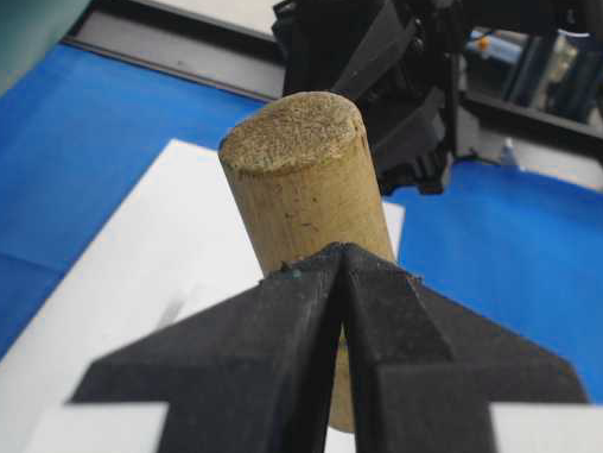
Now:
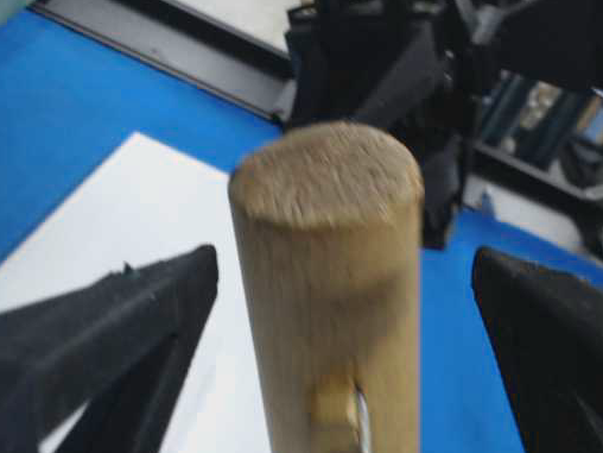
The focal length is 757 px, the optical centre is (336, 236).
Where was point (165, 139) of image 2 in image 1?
[200, 141]
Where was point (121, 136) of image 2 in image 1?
[161, 145]
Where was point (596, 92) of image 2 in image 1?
[560, 32]
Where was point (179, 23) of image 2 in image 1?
[200, 34]
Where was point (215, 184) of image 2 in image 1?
hidden
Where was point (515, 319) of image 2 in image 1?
on the gripper
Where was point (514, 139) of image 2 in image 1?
[545, 94]
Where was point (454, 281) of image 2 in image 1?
[484, 232]
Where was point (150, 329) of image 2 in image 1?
on the gripper
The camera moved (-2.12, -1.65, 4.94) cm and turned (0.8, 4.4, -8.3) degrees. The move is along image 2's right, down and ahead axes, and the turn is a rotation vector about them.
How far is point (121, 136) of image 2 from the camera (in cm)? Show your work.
Same point in image 1: (161, 145)
Lens distortion: small
With the camera's turn undone = (161, 145) rotated by (-0.8, -4.4, 8.3) degrees = (114, 125)
Parallax in y = 125 − 136 = -11 px
Pixels from centre = 125 − 236 = -111 px
Depth = (focal length × move down − pixels from centre × move ahead) / parallax = (757 × (-1.65) − (-111) × 4.94) / (-11) = (-1249.05 − (-548.34)) / (-11) = -700.71 / (-11) = 63.7 cm
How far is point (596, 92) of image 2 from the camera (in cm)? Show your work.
Same point in image 1: (560, 32)
Lens distortion: small
With the camera's turn undone = (560, 32) rotated by (-0.8, -4.4, 8.3) degrees = (523, 77)
Parallax in x = 523 − 596 = -73 px
Pixels from centre = 523 − 336 = 187 px
Depth = (focal length × move right − pixels from centre × move ahead) / parallax = (757 × (-2.12) − 187 × 4.94) / (-73) = (-1604.84 − 923.78) / (-73) = -2528.62 / (-73) = 34.6 cm
